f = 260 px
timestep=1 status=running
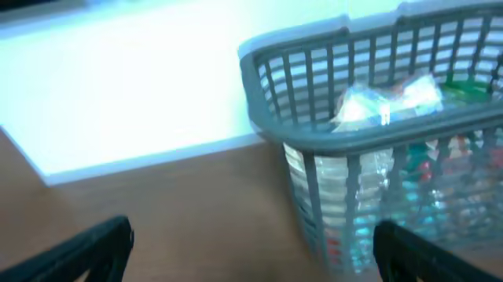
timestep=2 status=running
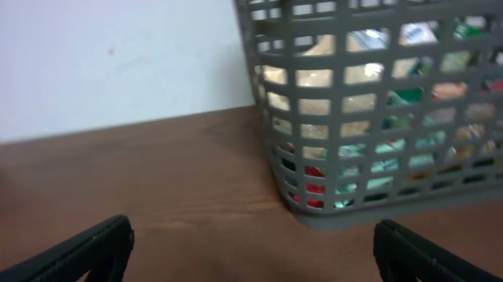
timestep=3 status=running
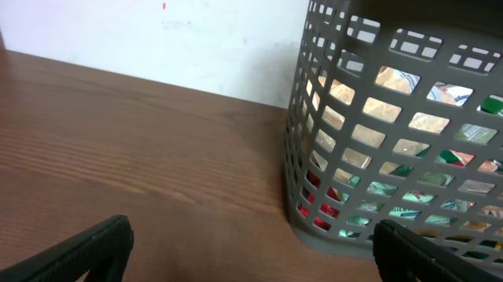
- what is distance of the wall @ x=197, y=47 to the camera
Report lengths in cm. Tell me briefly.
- Close to 56.6 cm.
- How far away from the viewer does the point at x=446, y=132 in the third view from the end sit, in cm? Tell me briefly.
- Approximately 16.7 cm.
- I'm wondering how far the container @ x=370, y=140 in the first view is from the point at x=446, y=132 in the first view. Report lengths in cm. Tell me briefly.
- I get 5.5 cm.
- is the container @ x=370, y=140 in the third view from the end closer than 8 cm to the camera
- Nope
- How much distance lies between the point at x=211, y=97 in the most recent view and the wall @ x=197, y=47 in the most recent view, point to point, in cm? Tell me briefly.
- 11.4 cm
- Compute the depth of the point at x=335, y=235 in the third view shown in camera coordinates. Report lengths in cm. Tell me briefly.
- Somewhere near 26.3 cm.
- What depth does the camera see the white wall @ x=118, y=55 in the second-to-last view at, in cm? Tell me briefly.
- Looks like 53.7 cm.
